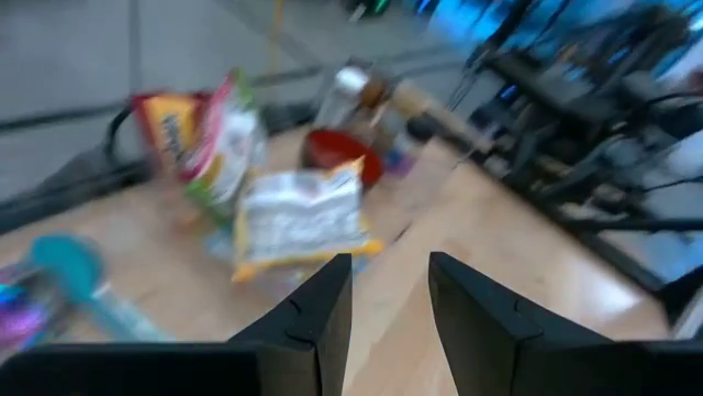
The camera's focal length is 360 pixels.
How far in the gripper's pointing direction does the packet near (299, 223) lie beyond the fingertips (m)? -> 0.194 meters
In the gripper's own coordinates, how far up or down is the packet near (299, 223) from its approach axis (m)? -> 0.071 meters down
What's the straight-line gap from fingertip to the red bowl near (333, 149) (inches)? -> 15.9 inches
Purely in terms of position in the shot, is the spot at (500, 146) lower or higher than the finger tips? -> higher
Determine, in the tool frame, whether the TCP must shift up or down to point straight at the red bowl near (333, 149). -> down
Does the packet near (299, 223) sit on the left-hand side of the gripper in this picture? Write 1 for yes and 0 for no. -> 1
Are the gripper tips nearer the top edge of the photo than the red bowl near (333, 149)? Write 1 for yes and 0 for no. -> 0
